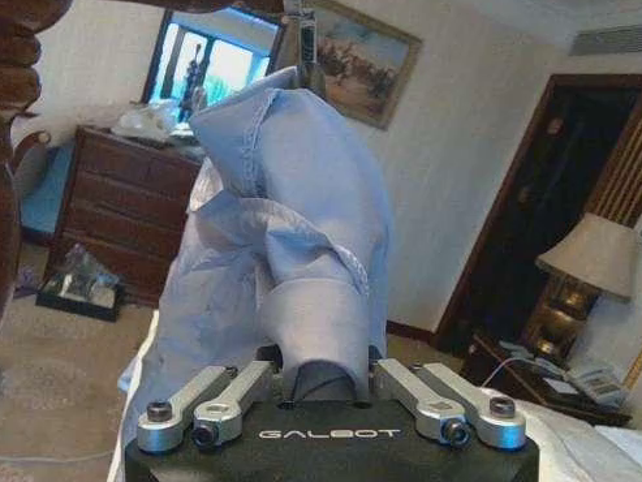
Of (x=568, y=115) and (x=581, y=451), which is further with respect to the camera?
(x=568, y=115)

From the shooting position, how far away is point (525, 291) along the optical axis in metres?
3.611

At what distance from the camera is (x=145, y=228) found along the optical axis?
2.810m

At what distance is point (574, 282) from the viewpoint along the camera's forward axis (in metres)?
2.463

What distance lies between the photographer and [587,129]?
3463 millimetres

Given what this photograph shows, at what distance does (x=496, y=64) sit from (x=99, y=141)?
2.571 m

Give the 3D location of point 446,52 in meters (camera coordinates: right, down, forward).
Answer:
(0.809, -1.226, 3.383)

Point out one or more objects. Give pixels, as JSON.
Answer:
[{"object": "shirt", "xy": [285, 233]}]

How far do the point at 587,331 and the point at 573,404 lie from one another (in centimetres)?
68.6

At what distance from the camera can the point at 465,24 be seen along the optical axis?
131.91 inches

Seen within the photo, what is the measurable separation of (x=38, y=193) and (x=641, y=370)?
3.351 m

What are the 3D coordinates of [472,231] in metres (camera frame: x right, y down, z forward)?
(1.098, -0.072, 3.832)

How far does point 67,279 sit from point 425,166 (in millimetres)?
2386

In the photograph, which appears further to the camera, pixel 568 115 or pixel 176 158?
pixel 568 115

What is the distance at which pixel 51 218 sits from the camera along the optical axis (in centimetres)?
309.5

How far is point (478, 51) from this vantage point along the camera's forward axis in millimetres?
3431

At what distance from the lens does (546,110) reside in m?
3.526

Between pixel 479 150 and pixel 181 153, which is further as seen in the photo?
pixel 479 150
